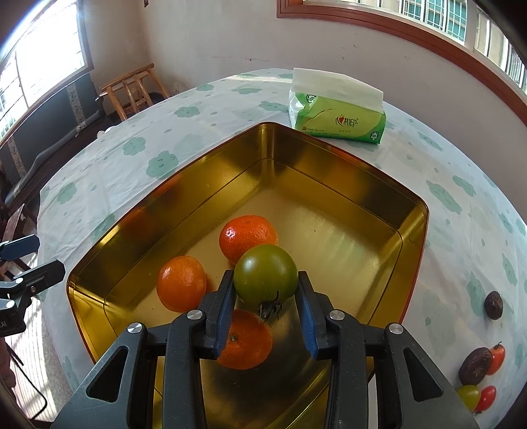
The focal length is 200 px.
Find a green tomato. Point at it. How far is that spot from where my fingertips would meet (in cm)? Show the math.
Where the fingertips would meet: at (265, 279), depth ≈ 12.9 cm
Green tomato: at (266, 270), depth ≈ 9.8 cm
Ahead = object depth - fingertip depth = 9.8 - 12.9 = -3.1 cm
Right of the fingertips ≈ 0.0 cm
Down from the fingertips ≈ -1.3 cm
Distance = √(ahead² + right² + down²) = √((-3.1)² + 0.0² + (-1.3)²) = 3.4 cm
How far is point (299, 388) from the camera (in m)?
0.100
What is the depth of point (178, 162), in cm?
23.1
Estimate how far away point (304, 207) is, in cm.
18.5
